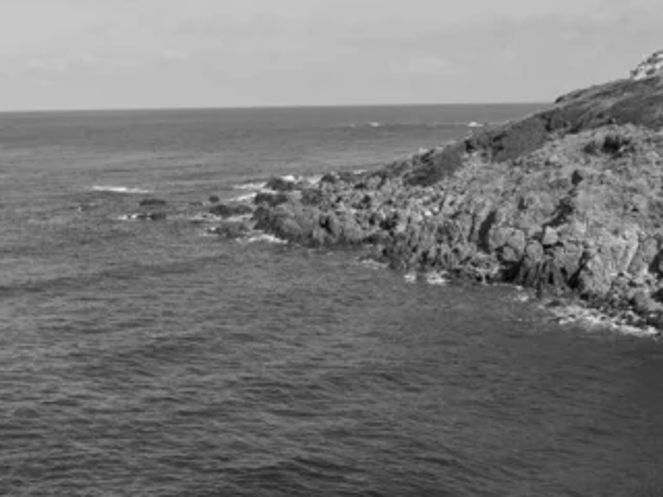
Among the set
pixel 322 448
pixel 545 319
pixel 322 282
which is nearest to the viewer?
pixel 322 448

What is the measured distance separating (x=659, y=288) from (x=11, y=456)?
45878mm

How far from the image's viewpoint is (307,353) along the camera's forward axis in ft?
171

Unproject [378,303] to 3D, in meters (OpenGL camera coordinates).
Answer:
(3.43, -4.16, -62.81)

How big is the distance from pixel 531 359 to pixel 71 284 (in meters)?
36.9

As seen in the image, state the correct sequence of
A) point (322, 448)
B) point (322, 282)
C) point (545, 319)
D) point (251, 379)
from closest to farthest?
1. point (322, 448)
2. point (251, 379)
3. point (545, 319)
4. point (322, 282)

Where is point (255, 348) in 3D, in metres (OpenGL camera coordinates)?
(-4.81, -6.40, -52.62)

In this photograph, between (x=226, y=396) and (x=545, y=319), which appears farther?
(x=545, y=319)

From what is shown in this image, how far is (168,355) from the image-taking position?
50.8 meters

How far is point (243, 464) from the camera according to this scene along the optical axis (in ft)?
119

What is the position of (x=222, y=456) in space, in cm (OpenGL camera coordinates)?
(-493, -944, -3717)

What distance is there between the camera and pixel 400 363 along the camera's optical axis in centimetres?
5036

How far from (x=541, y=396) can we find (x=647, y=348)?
35.6 feet

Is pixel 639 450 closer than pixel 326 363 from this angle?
Yes

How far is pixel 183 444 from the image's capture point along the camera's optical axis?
38.2 metres

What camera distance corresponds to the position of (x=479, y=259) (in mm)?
72660

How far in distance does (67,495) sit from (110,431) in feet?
21.3

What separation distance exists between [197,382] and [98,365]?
654cm

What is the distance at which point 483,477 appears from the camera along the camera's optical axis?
36123 millimetres

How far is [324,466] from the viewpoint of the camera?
36.7m

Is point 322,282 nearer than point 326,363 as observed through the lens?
No

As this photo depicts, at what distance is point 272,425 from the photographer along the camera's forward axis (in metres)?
40.9

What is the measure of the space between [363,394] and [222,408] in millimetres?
7900
